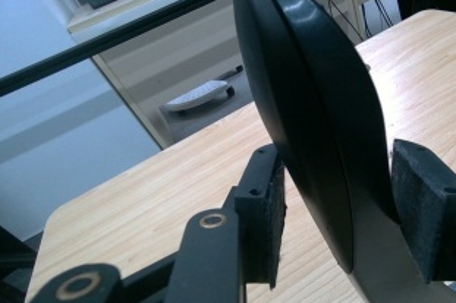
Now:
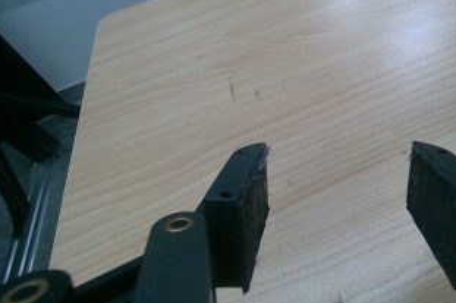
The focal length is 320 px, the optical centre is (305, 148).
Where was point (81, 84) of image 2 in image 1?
hidden
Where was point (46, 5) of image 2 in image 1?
[18, 162]
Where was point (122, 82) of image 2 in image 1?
hidden
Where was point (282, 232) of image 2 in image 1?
out of view
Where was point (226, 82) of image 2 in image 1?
hidden
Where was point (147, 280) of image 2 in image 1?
on the gripper
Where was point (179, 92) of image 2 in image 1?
out of view
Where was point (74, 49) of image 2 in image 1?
[45, 195]
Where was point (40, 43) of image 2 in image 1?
[11, 196]
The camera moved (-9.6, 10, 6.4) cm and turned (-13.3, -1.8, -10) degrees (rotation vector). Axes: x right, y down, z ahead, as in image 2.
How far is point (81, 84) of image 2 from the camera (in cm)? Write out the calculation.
Match in image 1: hidden, so can't triangulate
Depth by eye: about 136.0 cm
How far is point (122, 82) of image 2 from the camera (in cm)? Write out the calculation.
Match in image 1: hidden, so can't triangulate
Depth by eye: about 33.2 cm
